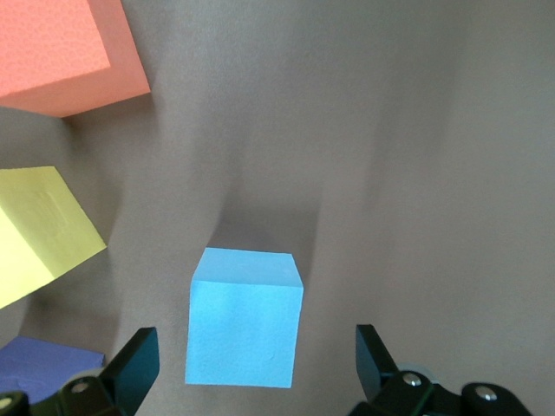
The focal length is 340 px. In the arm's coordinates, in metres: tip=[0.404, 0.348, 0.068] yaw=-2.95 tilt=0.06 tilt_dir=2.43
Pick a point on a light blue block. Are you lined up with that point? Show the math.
Light blue block: at (244, 316)
Where the gripper would land: (257, 327)
Gap right in the image ~ -0.007 m
Gap up in the image ~ 0.006 m
Image right, in the arm's axes = (cos(yaw), sin(yaw)) = (cos(-2.95), sin(-2.95)) = (-0.982, -0.190)
Image up, in the arm's axes = (-sin(yaw), cos(yaw)) = (0.190, -0.982)
Move = gap right * image right + gap up * image up = -0.007 * (-0.982, -0.190) + 0.006 * (0.190, -0.982) = (0.008, -0.005) m
Target = tip + move = (0.404, 0.348) + (0.008, -0.005) = (0.412, 0.343) m
Distance to move = sqrt(0.008**2 + (-0.005)**2) = 0.009 m
Lined up (within 0.02 m)? 0.009 < 0.02, so yes
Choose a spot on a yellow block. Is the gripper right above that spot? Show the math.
Yellow block: at (39, 230)
Where the gripper would land: (257, 327)
Gap right in the image ~ -0.114 m
Gap up in the image ~ 0.048 m
Image right, in the arm's axes = (cos(yaw), sin(yaw)) = (cos(-2.95), sin(-2.95)) = (-0.982, -0.190)
Image up, in the arm's axes = (-sin(yaw), cos(yaw)) = (0.190, -0.982)
Move = gap right * image right + gap up * image up = -0.114 * (-0.982, -0.190) + 0.048 * (0.190, -0.982) = (0.121, -0.025) m
Target = tip + move = (0.404, 0.348) + (0.121, -0.025) = (0.525, 0.323) m
Distance to move = sqrt(0.121**2 + (-0.025)**2) = 0.124 m
Lined up (within 0.02 m)? 0.124 >= 0.02, so no
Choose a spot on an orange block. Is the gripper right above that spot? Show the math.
Orange block: at (65, 52)
Where the gripper would land: (257, 327)
Gap right in the image ~ -0.083 m
Gap up in the image ~ 0.130 m
Image right, in the arm's axes = (cos(yaw), sin(yaw)) = (cos(-2.95), sin(-2.95)) = (-0.982, -0.190)
Image up, in the arm's axes = (-sin(yaw), cos(yaw)) = (0.190, -0.982)
Move = gap right * image right + gap up * image up = -0.083 * (-0.982, -0.190) + 0.130 * (0.190, -0.982) = (0.106, -0.112) m
Target = tip + move = (0.404, 0.348) + (0.106, -0.112) = (0.510, 0.236) m
Distance to move = sqrt(0.106**2 + (-0.112)**2) = 0.154 m
Lined up (within 0.02 m)? 0.154 >= 0.02, so no
